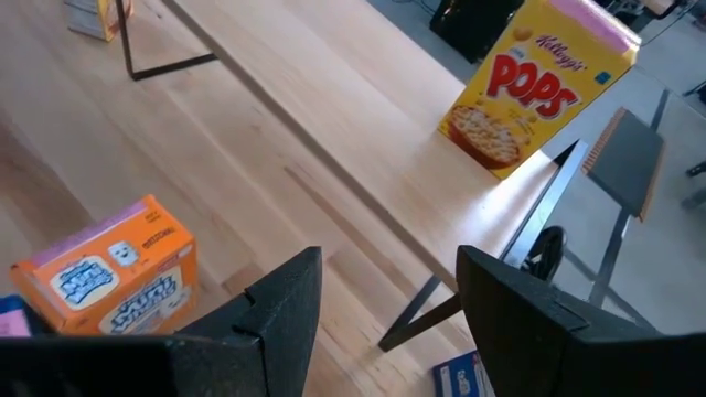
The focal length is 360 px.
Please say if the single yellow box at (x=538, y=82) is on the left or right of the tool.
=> Right, judging by the image.
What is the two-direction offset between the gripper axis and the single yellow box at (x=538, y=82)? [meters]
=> Move 0.110 m right and 0.046 m up.
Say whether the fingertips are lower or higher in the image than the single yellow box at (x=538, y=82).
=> In the image, the fingertips appear lower than the single yellow box at (x=538, y=82).
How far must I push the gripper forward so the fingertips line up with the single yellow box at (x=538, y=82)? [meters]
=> Around 0.157 m to go.
